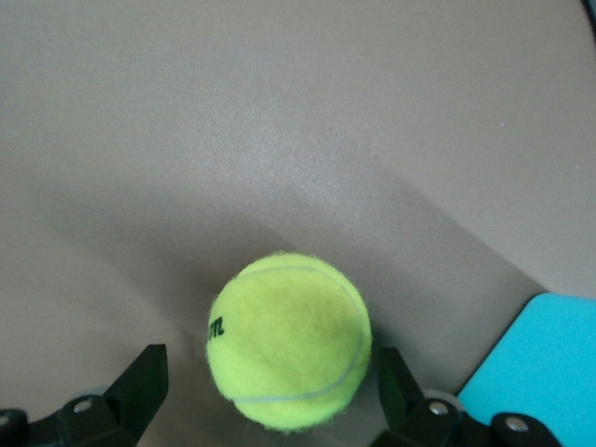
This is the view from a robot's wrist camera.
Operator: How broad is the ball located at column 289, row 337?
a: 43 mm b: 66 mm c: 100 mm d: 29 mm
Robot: b
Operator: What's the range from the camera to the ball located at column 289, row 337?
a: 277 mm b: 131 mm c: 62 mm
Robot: b
